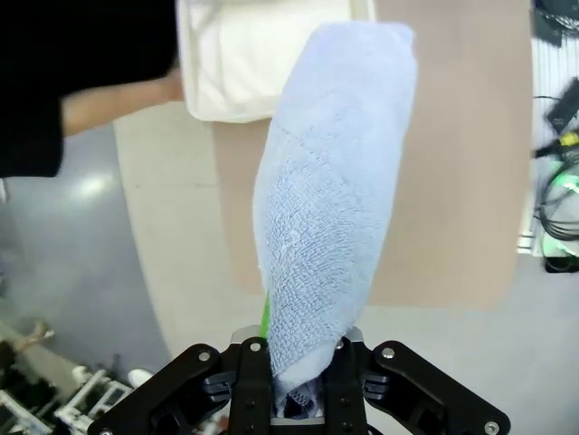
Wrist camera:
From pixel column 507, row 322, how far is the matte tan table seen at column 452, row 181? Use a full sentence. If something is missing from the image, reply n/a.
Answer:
Going straight from pixel column 507, row 322 to the matte tan table seen at column 452, row 181 covers 59.8 inches.
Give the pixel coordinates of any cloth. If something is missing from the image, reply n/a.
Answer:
column 334, row 207
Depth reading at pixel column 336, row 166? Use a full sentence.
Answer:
Pixel column 336, row 166 appears at a camera distance of 5.2 inches.
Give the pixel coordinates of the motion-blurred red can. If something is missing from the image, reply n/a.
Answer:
n/a
